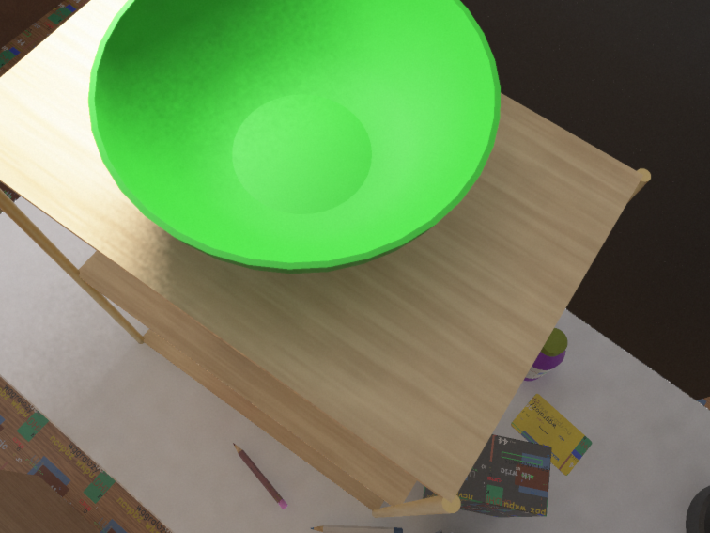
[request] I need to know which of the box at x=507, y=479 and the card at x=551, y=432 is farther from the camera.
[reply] card
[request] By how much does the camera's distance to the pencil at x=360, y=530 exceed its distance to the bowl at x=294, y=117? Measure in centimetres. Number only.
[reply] 32
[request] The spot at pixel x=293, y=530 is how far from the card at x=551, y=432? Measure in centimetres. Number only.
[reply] 32
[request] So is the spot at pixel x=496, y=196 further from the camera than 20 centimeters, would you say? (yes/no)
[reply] yes
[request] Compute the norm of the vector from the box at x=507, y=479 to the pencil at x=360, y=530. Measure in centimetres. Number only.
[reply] 21
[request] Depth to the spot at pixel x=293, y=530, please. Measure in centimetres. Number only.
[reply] 70
